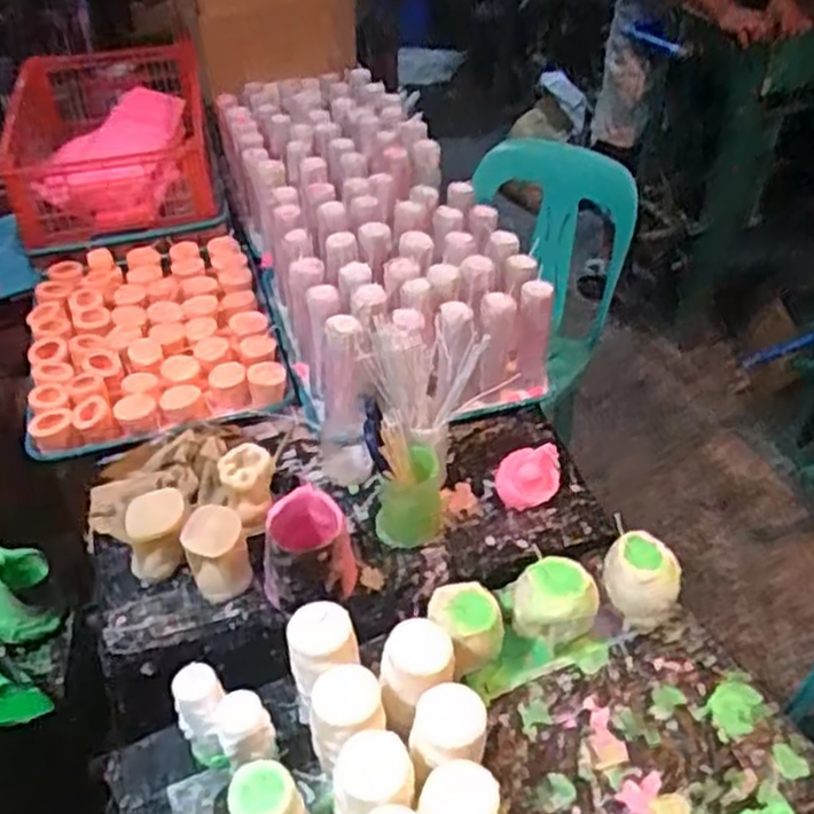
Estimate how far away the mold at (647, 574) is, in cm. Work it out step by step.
Endpoints: (640, 529), (640, 632)
Physical span ≈ 10.3 cm
Span in the image = 632 - 529 = 103 px
Focal length ≈ 850 px
Distance from the camera = focal length × physical span / span in the image = 850 × 10.3 / 103 = 85.0 cm
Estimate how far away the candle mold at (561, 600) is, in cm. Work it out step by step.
Endpoints: (556, 556), (556, 644)
Physical span ≈ 8.7 cm
Span in the image = 644 - 556 = 88 px
Distance from the camera = focal length × physical span / span in the image = 850 × 8.7 / 88 = 84.0 cm
